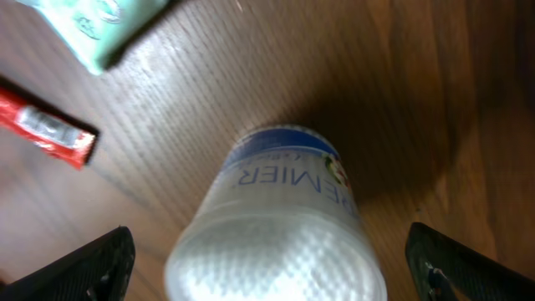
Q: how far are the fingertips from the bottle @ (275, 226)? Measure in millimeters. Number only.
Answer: 19
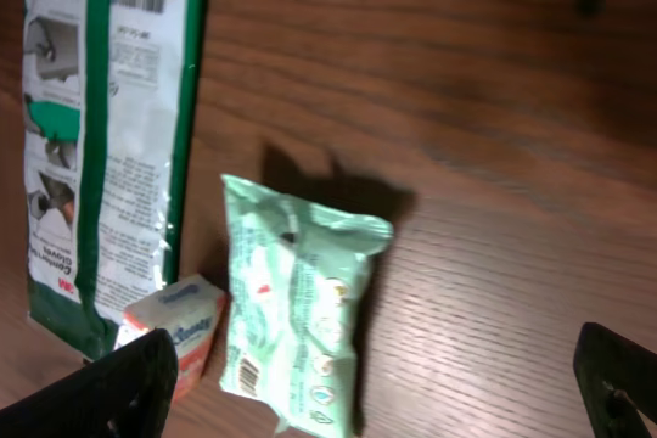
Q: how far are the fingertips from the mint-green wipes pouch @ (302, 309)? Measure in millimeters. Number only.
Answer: 81
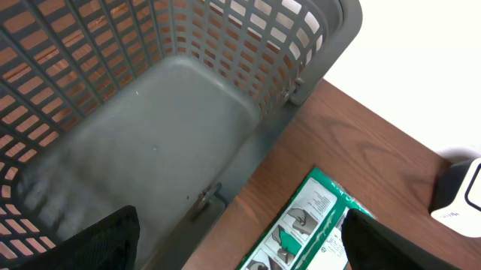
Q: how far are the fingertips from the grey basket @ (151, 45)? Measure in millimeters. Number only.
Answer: 422
